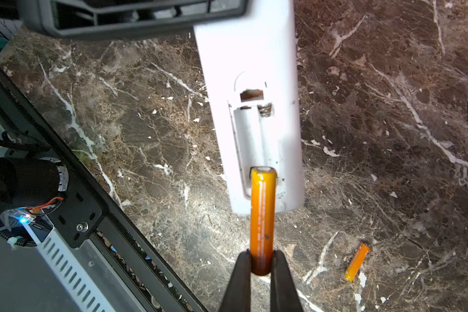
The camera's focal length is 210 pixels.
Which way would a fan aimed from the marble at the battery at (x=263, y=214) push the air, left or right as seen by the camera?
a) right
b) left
b) left
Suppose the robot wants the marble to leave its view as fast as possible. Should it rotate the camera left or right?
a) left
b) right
a) left
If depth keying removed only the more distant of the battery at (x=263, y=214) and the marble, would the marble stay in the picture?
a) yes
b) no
b) no
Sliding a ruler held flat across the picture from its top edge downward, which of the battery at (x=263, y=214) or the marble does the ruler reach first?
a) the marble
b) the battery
a) the marble
